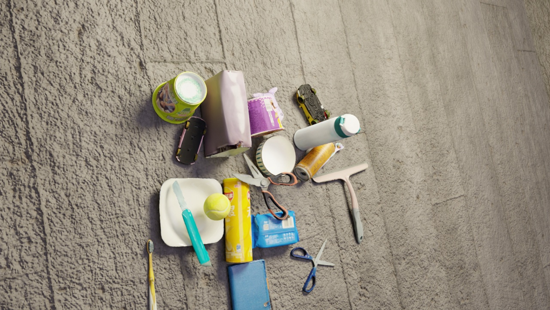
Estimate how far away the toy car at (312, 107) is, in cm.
123.4
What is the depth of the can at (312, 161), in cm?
119.5
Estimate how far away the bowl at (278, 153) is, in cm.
110.8
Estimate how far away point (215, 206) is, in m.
0.92
